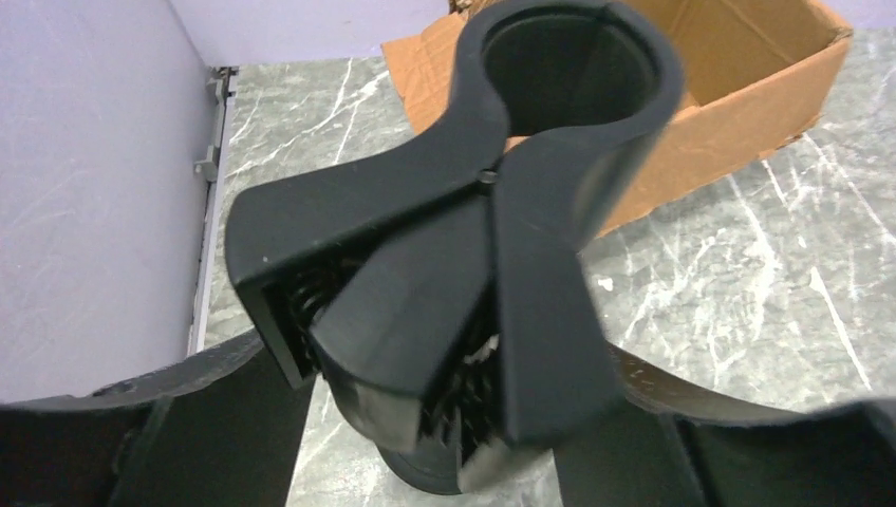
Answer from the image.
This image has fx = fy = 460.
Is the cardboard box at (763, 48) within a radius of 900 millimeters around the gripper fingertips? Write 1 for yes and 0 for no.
1
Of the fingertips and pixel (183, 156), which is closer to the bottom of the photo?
the fingertips
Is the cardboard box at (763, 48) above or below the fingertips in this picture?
above
